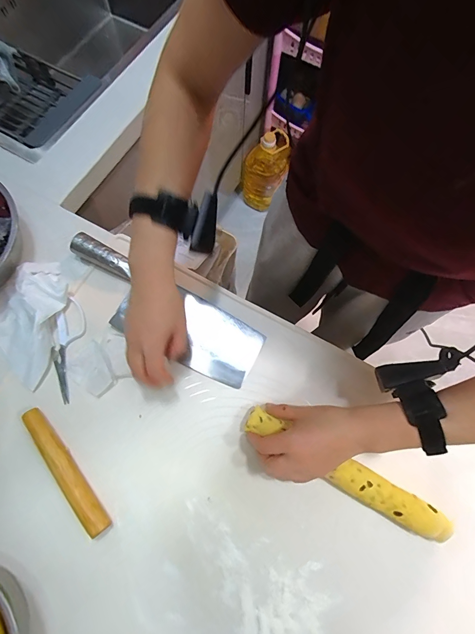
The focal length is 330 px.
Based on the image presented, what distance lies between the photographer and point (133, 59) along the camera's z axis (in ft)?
2.22

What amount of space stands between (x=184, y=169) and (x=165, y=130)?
41mm

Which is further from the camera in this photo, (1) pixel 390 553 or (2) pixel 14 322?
(2) pixel 14 322

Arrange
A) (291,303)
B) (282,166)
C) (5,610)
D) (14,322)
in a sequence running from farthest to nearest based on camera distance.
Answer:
(282,166), (291,303), (14,322), (5,610)

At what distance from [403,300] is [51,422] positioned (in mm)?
479

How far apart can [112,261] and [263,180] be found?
1.00 meters

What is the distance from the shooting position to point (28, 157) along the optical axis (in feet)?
1.90

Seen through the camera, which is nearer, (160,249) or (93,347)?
(160,249)

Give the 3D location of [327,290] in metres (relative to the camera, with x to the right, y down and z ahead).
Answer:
(0.140, -0.041, 0.513)

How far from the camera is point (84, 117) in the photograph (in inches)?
24.66

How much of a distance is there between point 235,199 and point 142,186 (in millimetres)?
1153

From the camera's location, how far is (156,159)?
333 mm

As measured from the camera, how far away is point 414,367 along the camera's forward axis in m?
0.38

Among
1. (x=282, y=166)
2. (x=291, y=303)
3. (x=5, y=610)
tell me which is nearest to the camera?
(x=5, y=610)

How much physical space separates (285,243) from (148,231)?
0.23 m

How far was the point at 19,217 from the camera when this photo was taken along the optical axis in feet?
1.64

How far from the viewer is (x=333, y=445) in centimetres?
36.8

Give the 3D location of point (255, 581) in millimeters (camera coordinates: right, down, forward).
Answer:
(22, 319, 398)

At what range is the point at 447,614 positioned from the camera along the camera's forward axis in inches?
15.20

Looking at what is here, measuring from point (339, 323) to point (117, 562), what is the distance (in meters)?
0.47

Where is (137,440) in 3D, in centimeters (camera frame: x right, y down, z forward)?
(-13.3, 16.4, 43.9)

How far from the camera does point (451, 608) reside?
15.25 inches
